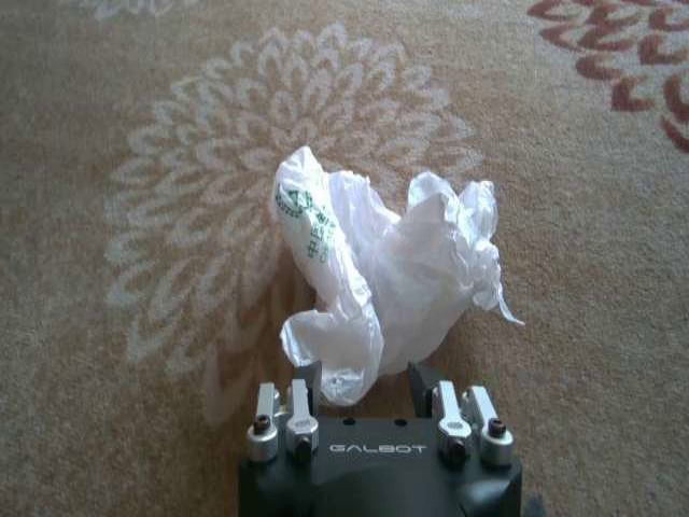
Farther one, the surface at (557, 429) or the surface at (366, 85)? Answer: surface at (366, 85)
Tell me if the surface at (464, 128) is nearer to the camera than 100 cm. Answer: Yes
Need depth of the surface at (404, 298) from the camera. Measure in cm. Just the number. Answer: 28.1
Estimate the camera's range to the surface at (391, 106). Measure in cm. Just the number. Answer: 45.9
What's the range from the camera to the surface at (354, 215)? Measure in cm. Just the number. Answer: 32.7
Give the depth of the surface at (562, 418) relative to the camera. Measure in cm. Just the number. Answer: 28.6
